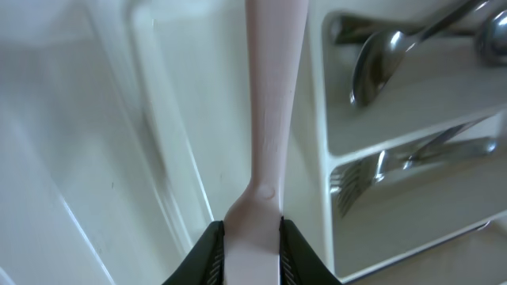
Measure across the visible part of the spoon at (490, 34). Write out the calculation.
Real size: about 3.7 cm
Edges: (490, 17), (490, 64)
Size in pixels = 64 - 17 = 47 px
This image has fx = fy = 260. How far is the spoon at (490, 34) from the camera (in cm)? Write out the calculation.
Depth = focal length * real size / size in pixels = 260 * 3.7 / 47 = 20.5 cm
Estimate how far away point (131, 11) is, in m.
0.13
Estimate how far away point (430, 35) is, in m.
0.18
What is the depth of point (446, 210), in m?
0.23
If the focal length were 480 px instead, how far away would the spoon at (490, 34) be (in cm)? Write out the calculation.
Depth = focal length * real size / size in pixels = 480 * 3.7 / 47 = 37.8 cm
